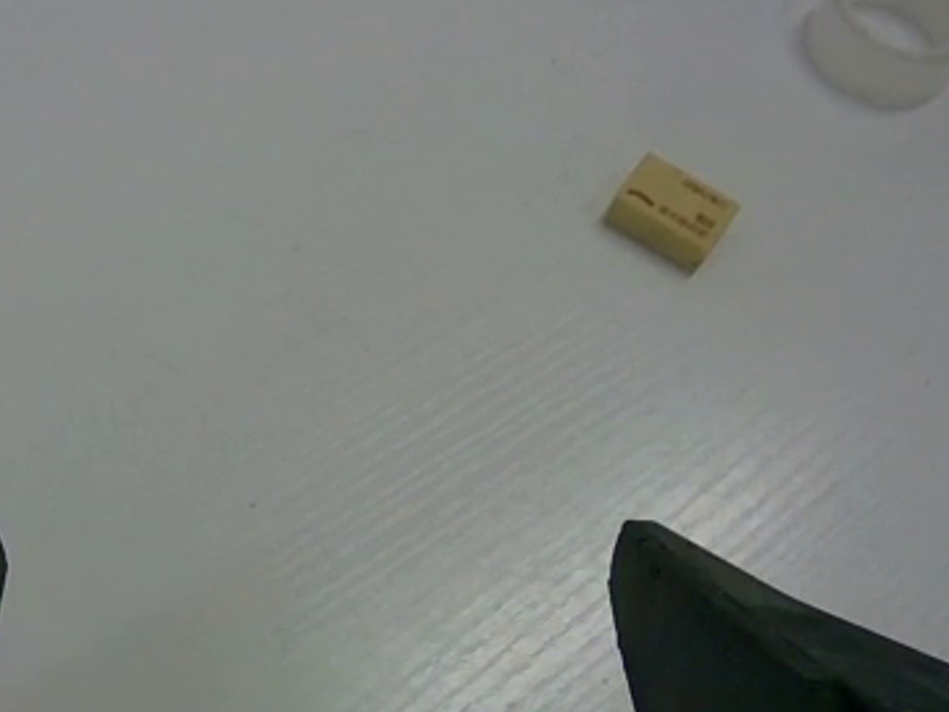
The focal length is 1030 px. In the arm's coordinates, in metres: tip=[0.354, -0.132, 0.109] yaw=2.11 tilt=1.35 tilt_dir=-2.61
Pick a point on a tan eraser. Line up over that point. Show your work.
Tan eraser: pixel (671, 211)
Going straight down, the gripper lands at: (313, 699)
Gap right in the image ~ 0.103 m
Gap up in the image ~ 0.137 m
Image right, in the arm's axes = (cos(yaw), sin(yaw)) = (cos(2.11), sin(2.11)) = (-0.513, 0.858)
Image up, in the arm's axes = (-sin(yaw), cos(yaw)) = (-0.858, -0.513)
Move = gap right * image right + gap up * image up = 0.103 * (-0.513, 0.858) + 0.137 * (-0.858, -0.513) = (-0.170, 0.018) m
Target = tip + move = (0.354, -0.132) + (-0.170, 0.018) = (0.184, -0.114) m
Distance to move = sqrt((-0.170)**2 + 0.018**2) = 0.171 m
Lined up to begin with (within 0.02 m)? 0.171 >= 0.02, so no
